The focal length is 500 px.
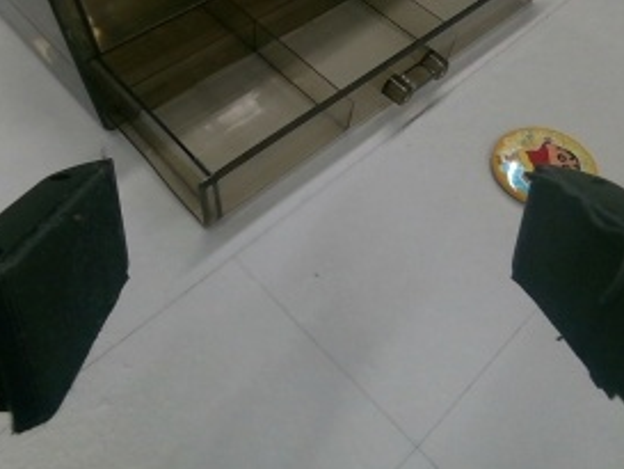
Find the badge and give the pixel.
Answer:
(536, 159)

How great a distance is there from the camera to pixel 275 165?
196mm

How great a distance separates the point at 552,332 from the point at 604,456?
0.136 feet

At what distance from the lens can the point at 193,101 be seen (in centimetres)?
22.3

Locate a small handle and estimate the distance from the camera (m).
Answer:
(412, 74), 0.222 m

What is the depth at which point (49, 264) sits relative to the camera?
7.0 centimetres

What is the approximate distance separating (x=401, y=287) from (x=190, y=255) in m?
0.080

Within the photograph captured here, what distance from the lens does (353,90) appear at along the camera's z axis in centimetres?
19.8

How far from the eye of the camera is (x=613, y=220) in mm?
75

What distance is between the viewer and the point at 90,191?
82 mm

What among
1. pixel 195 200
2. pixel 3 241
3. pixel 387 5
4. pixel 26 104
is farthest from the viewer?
pixel 387 5

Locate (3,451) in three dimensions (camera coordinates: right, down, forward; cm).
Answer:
(-9.6, 6.8, 14.8)

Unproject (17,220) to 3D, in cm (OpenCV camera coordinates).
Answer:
(-4.4, -0.2, 7.1)

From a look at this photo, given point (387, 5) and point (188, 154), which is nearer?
point (188, 154)

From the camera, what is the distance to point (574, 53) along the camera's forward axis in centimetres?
26.0

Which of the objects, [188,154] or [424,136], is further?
[424,136]

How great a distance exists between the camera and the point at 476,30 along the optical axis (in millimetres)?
250

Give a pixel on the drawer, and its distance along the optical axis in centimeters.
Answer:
(261, 88), 23.0 centimeters

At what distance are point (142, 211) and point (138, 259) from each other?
0.022m

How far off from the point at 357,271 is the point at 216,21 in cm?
13.5
